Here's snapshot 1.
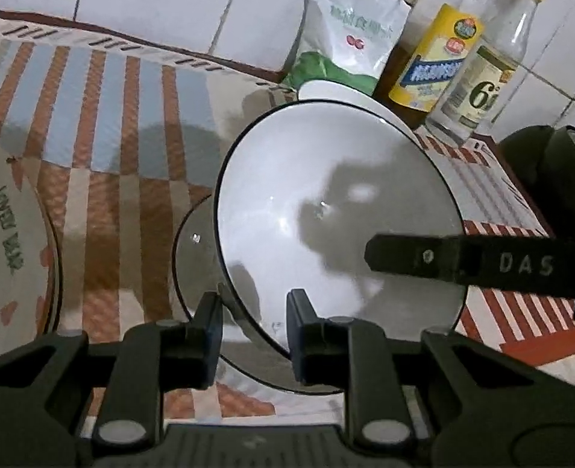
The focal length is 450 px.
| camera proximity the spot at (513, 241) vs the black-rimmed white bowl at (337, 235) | The spot at (513, 241) |
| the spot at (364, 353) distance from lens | 9 cm |
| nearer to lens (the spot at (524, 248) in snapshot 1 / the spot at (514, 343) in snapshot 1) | The spot at (524, 248) in snapshot 1 |
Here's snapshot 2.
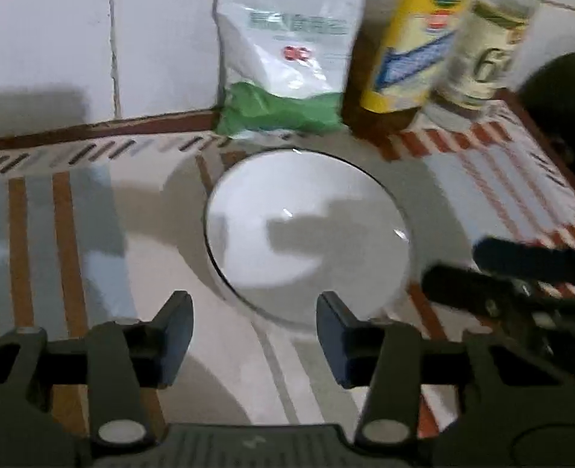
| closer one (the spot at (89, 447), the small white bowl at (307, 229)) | The spot at (89, 447) |
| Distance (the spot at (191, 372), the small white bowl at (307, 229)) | 12 cm |
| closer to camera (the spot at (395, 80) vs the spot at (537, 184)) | The spot at (395, 80) |
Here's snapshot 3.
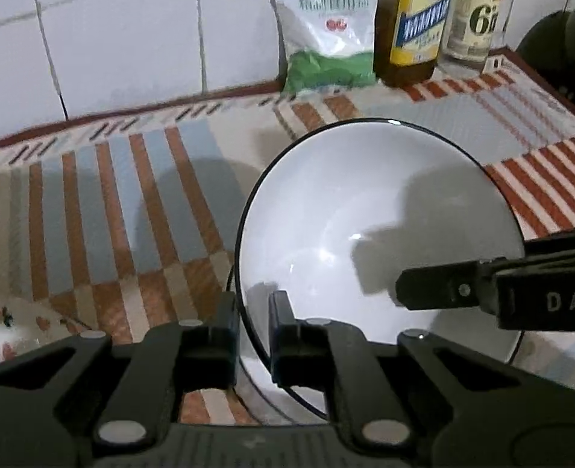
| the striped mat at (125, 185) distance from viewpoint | 37 cm |
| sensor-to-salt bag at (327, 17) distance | 42 cm |
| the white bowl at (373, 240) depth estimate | 21 cm |
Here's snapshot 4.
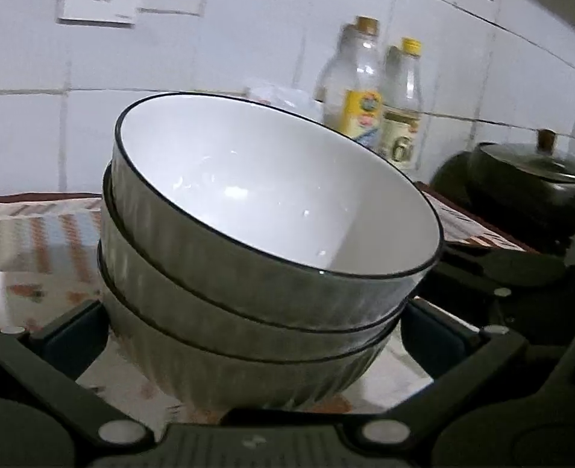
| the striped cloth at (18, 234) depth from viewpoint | 39 cm |
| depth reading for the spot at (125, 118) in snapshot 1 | 32 cm |
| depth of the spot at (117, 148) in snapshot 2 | 33 cm |
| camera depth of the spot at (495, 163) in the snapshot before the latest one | 41 cm |
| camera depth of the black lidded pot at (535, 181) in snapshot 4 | 65 cm |
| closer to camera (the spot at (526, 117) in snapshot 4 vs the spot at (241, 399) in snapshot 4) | The spot at (241, 399) in snapshot 4 |
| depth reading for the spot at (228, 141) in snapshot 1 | 36 cm |
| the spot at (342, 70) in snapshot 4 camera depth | 59 cm |
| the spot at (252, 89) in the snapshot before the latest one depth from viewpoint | 47 cm |
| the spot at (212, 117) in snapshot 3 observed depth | 43 cm |
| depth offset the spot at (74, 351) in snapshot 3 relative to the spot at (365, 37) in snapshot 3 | -35 cm |
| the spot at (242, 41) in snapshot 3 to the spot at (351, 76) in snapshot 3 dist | 12 cm |
